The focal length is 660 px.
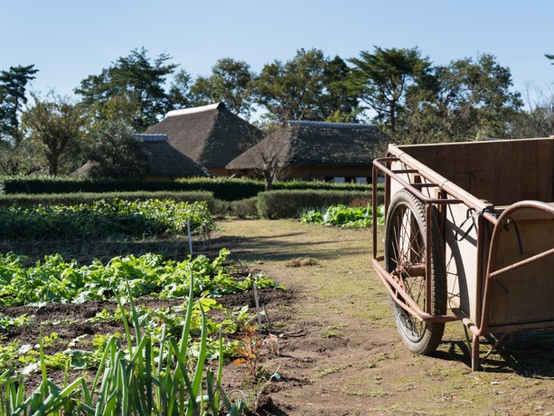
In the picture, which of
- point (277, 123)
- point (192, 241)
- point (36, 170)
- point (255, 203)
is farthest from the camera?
point (277, 123)

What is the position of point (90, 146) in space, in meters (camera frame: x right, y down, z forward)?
(-8.43, -2.80, 29.93)

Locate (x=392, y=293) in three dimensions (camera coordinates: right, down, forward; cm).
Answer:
(81, 60, 461)

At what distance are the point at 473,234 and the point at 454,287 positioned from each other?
0.48m

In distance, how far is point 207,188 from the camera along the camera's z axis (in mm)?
28365

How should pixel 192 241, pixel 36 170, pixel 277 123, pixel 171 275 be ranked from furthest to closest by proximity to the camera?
pixel 277 123 > pixel 36 170 > pixel 192 241 > pixel 171 275

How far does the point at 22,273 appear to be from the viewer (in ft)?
22.5

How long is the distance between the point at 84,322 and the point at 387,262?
95.3 inches

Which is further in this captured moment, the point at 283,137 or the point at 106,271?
the point at 283,137

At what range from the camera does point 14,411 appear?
7.18 ft

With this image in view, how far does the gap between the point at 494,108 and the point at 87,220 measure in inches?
1441

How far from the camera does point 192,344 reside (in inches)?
168

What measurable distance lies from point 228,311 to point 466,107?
3509cm

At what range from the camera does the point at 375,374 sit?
13.3ft

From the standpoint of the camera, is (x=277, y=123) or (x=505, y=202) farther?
(x=277, y=123)

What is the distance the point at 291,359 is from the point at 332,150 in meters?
32.8

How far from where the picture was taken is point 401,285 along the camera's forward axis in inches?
178

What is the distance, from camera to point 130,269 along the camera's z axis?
6850mm

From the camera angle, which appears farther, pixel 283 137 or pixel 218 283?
pixel 283 137

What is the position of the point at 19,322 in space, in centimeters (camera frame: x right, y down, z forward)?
(-195, 87, 502)

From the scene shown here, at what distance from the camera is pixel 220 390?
252cm

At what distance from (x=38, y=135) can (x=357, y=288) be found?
27.3 meters

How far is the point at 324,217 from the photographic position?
16862mm
